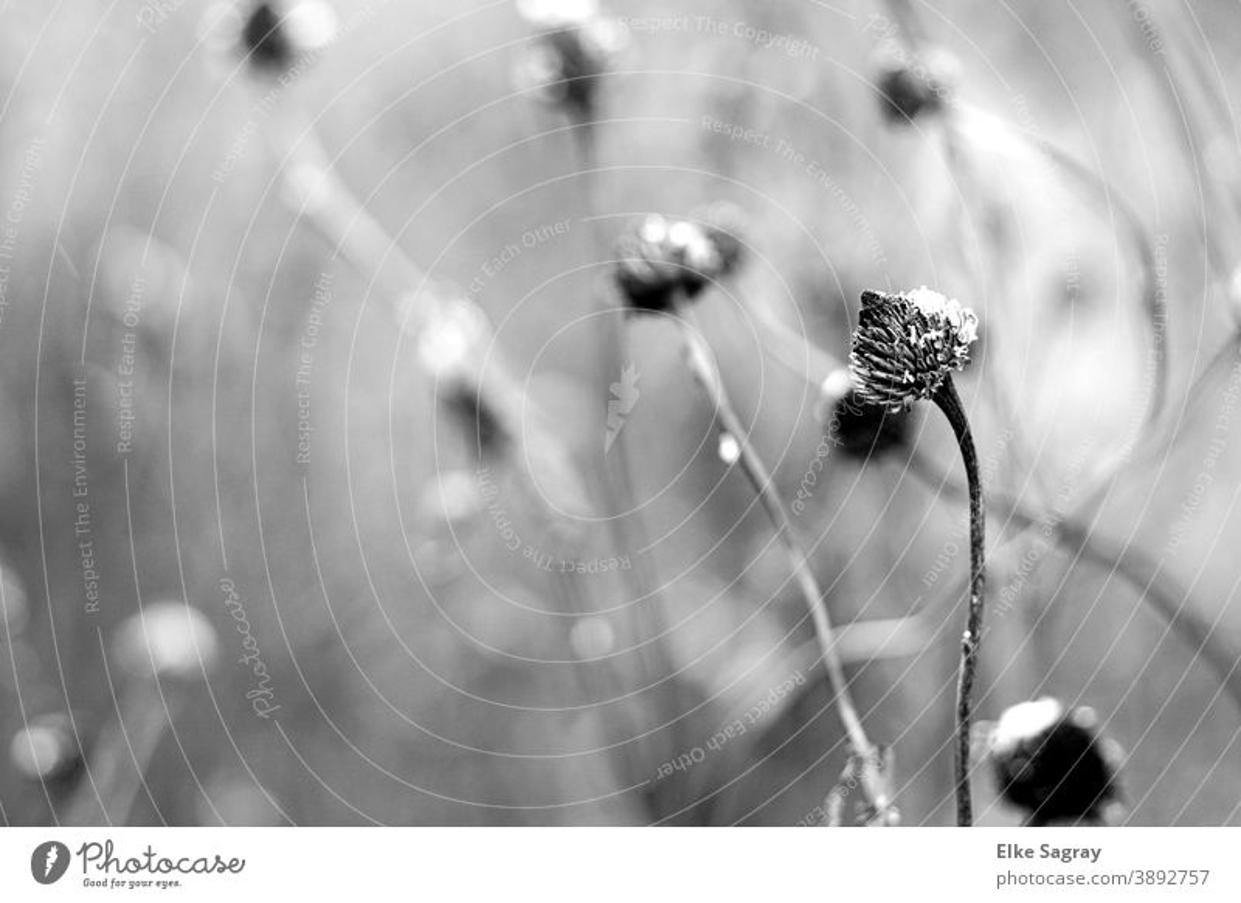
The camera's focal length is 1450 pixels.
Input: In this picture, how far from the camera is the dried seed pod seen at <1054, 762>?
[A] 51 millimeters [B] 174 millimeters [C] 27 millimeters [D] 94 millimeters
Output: [B]
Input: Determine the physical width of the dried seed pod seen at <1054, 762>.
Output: 17 millimeters
